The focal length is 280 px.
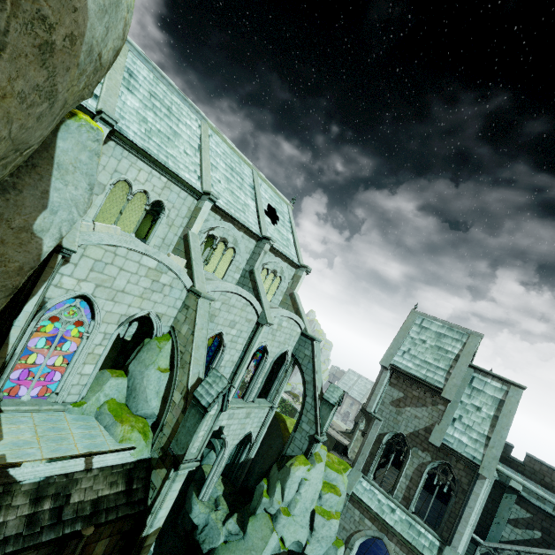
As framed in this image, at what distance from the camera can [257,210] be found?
22459 millimetres

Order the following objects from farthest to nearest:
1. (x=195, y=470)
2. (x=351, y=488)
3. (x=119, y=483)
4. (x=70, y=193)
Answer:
(x=195, y=470) → (x=351, y=488) → (x=119, y=483) → (x=70, y=193)

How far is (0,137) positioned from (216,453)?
26141mm

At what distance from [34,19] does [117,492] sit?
1351 centimetres

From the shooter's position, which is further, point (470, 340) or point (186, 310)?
point (470, 340)

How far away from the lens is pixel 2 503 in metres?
8.07

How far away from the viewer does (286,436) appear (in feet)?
73.6

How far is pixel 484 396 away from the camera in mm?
20886

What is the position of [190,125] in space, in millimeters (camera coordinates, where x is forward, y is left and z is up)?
(18672, 5744, 9979)

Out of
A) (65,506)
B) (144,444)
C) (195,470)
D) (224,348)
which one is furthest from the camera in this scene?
(195,470)

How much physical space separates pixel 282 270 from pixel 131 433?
16.0m

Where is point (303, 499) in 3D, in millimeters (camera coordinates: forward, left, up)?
(18417, -1692, -14518)

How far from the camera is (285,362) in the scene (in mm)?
22929

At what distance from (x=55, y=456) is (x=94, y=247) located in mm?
7179

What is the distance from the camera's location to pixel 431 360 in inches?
885

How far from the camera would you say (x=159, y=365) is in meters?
12.9

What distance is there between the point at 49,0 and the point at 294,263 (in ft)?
72.0

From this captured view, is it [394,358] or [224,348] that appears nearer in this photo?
[224,348]

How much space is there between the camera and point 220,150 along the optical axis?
20995 millimetres

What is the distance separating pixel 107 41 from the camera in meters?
5.41

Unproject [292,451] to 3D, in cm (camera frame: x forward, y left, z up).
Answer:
(2032, -104, -1250)

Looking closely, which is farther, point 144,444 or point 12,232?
point 144,444

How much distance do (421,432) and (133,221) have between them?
2808cm
